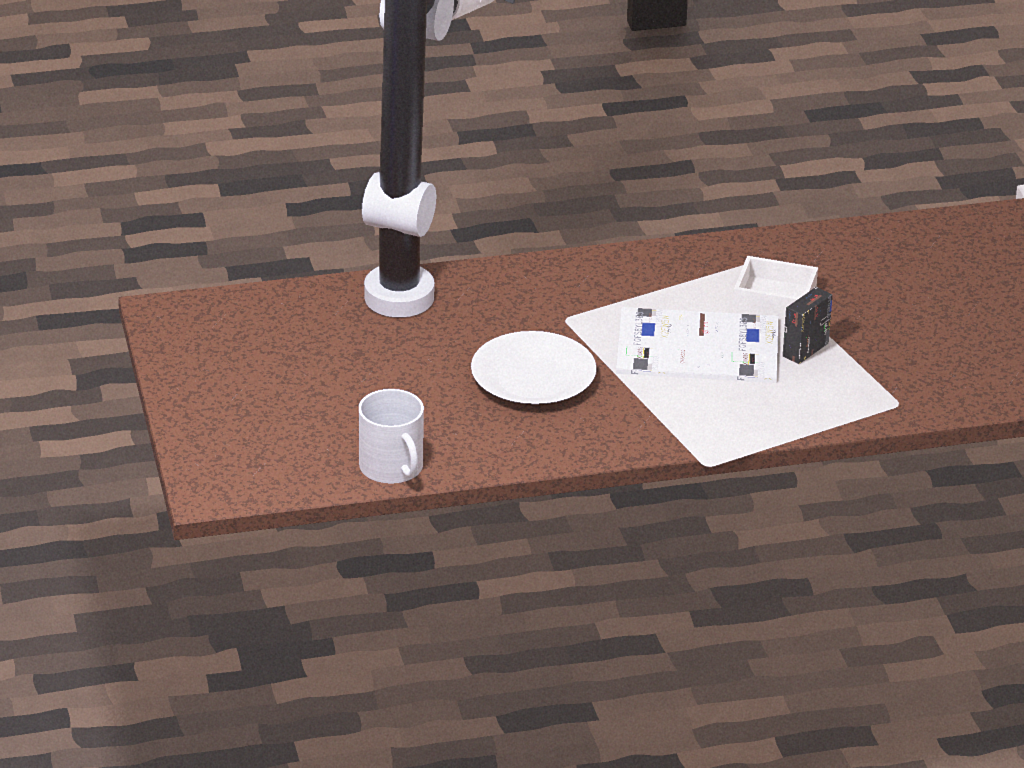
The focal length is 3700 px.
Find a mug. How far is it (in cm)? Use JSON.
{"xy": [391, 436], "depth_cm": 511.2}
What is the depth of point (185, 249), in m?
6.991
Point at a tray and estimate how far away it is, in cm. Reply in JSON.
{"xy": [772, 285], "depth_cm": 557.0}
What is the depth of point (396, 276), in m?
5.468
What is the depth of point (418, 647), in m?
6.049
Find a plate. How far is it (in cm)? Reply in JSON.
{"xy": [533, 367], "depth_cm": 538.5}
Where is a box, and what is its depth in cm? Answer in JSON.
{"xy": [807, 325], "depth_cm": 538.0}
